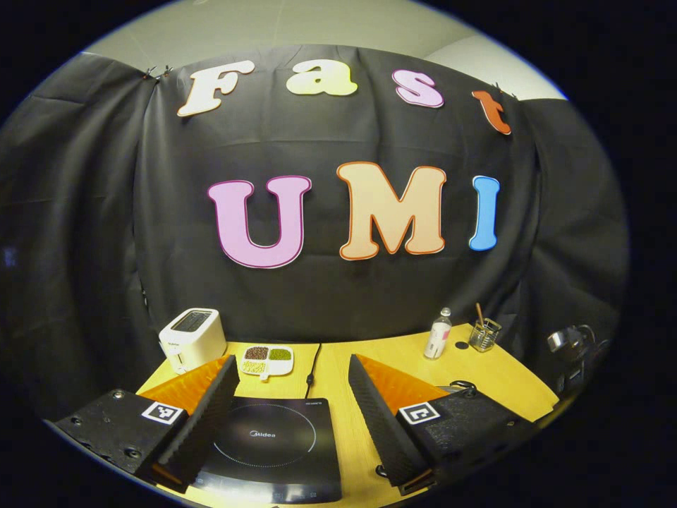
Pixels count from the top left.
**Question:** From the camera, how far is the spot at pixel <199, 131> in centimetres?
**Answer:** The distance between the lens and the spot at pixel <199, 131> is 52.9 cm.

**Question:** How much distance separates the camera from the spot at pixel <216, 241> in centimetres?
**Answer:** Looking through the camera, the spot at pixel <216, 241> is about 61.4 cm away.

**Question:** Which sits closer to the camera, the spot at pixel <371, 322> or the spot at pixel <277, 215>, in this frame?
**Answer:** Comparing the spot at pixel <371, 322> and the spot at pixel <277, 215>, the smaller distance from the camera belongs to the spot at pixel <277, 215>.

